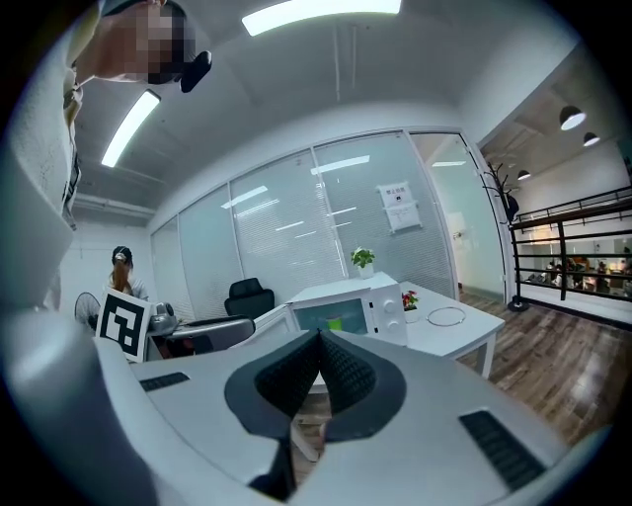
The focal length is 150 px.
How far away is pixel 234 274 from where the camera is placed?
5.360 feet

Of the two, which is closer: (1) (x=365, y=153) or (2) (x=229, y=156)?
(1) (x=365, y=153)

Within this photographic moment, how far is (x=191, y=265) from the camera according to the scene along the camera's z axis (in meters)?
1.764

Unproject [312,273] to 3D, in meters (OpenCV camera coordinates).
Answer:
(-0.054, 0.216, 1.488)

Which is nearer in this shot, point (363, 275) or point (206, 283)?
point (363, 275)

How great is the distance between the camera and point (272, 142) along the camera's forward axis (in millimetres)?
1590

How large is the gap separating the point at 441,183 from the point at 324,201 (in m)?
1.393

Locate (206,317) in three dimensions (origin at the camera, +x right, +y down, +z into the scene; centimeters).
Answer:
(-156.2, 92.8, 170.9)

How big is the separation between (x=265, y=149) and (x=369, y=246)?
1.712 m

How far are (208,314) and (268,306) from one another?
1076 millimetres

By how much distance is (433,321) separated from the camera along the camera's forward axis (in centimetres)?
55.1

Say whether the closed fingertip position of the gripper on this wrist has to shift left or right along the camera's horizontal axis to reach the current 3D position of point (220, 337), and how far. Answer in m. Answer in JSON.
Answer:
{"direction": "left", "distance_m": 0.108}

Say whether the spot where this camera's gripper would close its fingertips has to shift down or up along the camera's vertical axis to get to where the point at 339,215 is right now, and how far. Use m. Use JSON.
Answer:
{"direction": "up", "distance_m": 0.413}

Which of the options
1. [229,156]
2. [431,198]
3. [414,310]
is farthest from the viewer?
[229,156]

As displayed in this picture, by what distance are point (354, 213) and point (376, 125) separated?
1.210m

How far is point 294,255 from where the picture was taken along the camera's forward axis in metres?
1.520

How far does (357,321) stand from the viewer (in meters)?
0.580

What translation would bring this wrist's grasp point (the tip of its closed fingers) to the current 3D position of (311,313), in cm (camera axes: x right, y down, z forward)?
(-2.0, 21.2, 50.2)

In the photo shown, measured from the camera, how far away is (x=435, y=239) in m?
1.297

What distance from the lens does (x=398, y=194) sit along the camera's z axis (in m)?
1.360

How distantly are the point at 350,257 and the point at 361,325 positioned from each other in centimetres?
90.1

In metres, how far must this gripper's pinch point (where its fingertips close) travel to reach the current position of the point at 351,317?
0.548

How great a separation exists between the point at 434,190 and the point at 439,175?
0.942 feet

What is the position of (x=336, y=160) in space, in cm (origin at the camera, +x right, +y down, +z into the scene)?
(20.1, -100.1, 147.5)

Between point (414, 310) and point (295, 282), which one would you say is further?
point (295, 282)

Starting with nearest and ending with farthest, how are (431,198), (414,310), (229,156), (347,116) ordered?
(414,310)
(431,198)
(347,116)
(229,156)

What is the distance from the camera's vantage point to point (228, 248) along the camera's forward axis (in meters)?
1.652
